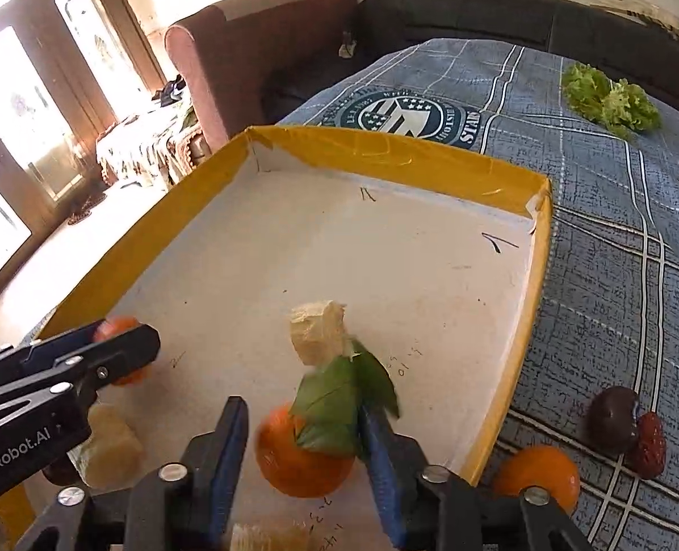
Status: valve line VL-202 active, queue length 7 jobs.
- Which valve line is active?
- VL-202
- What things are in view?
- Orange fruits, green leaves, pale chunks, a yellow-edged tray, dark and red date-like fruits, lettuce, a patterned cloth, seating, doors and a black gripper.
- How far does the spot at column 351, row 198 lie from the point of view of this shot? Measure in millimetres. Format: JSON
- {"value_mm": 237}
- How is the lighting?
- Daylight, with overexposed door panes
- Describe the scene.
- A gripper reaches over a shallow white tray with yellow edges, holding an orange fruit with green leaves. Other orange fruit and pale chunks lie in or near the tray, which rests on a blue-grey patterned cloth. Behind it are a reddish-brown armchair, a dark sofa and bright glazed doors.
